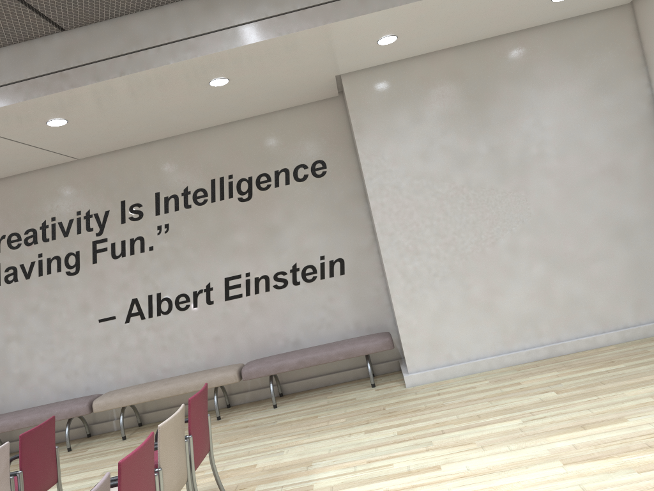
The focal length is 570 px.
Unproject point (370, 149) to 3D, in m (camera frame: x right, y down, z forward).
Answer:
(0.48, -1.06, 6.24)

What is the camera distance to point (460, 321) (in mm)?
6200

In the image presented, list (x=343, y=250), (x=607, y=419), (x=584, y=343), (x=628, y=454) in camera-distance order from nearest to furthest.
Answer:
(x=628, y=454)
(x=607, y=419)
(x=584, y=343)
(x=343, y=250)

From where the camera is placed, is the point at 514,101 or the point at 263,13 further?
the point at 514,101

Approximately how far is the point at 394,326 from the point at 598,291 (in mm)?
2364

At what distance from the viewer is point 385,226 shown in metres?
6.24

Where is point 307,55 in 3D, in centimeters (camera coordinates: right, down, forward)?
(-18, -180, 536)

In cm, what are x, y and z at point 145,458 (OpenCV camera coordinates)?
(-97, 113, 302)

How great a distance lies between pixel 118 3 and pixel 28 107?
1.29 m

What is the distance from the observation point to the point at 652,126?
6.05m

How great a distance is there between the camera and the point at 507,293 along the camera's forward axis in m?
6.17

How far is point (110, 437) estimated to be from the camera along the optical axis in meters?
6.98

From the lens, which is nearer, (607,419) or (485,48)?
(607,419)

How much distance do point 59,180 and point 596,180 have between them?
21.3 feet

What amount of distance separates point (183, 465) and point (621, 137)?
17.7 feet

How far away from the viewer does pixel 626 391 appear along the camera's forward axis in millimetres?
4621

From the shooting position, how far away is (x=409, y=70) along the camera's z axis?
6208mm

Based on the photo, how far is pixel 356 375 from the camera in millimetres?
7071

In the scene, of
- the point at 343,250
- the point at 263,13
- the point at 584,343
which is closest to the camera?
the point at 263,13

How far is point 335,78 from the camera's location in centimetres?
630

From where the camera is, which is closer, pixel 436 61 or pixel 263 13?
pixel 263 13

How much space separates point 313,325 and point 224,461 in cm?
236

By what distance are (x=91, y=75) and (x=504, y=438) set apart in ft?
14.7
